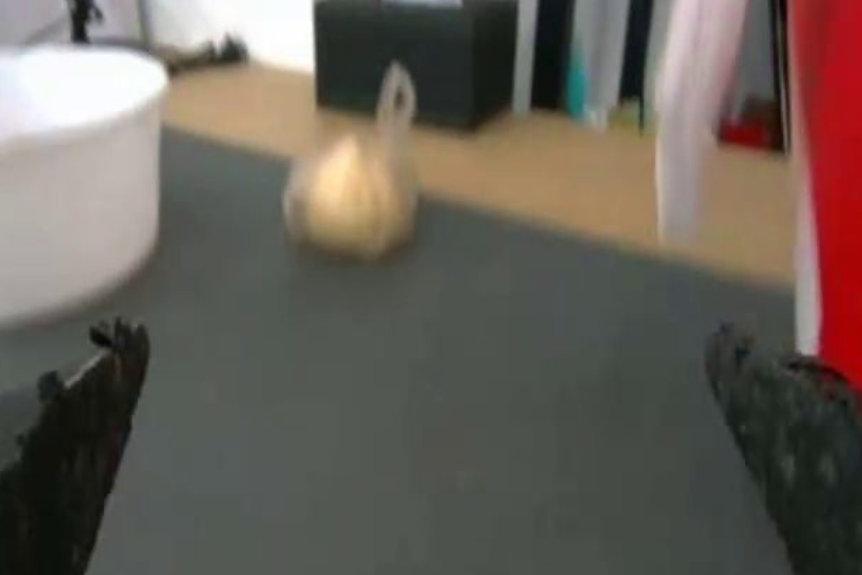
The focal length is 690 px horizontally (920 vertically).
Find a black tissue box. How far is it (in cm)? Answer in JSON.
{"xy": [456, 49], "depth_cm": 69.1}
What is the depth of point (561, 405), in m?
0.37
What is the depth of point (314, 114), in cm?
78.9
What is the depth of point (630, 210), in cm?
57.1
